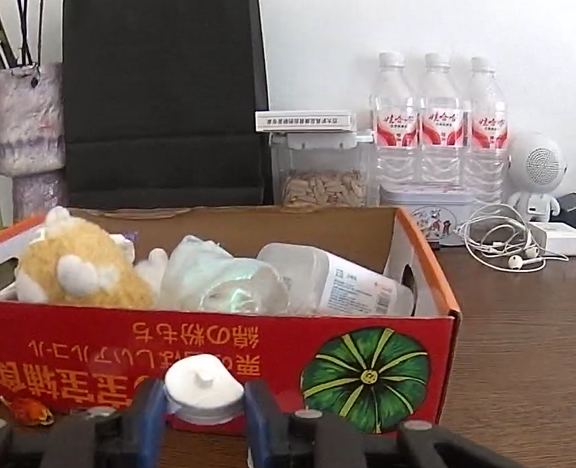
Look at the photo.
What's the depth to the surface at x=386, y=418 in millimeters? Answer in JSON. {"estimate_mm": 222}
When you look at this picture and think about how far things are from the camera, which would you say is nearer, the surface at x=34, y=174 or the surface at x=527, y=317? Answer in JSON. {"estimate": "surface at x=527, y=317"}
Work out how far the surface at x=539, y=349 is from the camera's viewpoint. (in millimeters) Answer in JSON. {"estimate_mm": 320}
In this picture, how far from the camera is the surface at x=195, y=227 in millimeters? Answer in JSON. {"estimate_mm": 444}
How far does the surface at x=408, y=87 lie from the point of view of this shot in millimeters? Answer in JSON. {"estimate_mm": 624}
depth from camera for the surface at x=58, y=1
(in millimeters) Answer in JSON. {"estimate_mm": 650}
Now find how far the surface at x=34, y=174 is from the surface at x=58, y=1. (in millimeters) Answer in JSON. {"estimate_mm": 282}
